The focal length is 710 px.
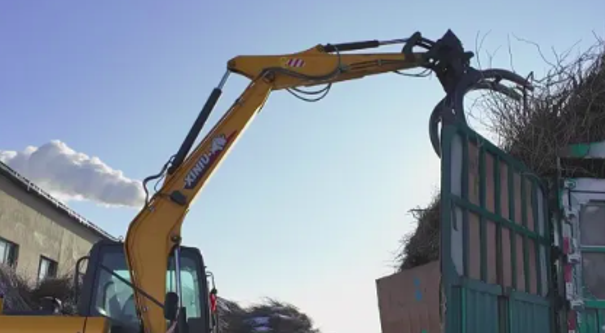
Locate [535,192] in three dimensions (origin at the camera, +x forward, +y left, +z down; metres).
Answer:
(6.51, -2.18, 0.24)

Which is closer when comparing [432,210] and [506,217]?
[506,217]

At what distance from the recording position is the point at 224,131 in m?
7.56

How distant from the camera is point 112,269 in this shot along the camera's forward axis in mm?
7541

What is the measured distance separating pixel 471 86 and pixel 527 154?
0.92 metres

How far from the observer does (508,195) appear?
20.5ft

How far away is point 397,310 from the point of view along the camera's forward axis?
12164 millimetres

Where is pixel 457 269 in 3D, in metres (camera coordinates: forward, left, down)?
(5.36, -1.18, 0.79)

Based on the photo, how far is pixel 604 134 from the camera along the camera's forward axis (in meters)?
6.83

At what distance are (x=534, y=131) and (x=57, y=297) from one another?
849cm

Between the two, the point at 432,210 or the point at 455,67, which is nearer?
the point at 455,67

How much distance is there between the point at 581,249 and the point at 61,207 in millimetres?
18404

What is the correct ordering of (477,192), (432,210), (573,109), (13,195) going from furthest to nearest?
1. (13,195)
2. (432,210)
3. (573,109)
4. (477,192)

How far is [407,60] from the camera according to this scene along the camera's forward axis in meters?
8.00

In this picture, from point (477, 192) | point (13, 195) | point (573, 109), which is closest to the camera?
point (477, 192)

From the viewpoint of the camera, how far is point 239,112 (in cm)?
769

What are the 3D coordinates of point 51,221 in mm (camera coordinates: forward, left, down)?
(21674, 7363, 1636)

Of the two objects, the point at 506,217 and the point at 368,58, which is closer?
the point at 506,217

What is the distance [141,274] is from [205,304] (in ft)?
3.06

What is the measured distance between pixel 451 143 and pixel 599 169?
193cm

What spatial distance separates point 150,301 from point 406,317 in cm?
600

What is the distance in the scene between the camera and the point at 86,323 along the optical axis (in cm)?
634

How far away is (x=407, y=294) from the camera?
37.1ft
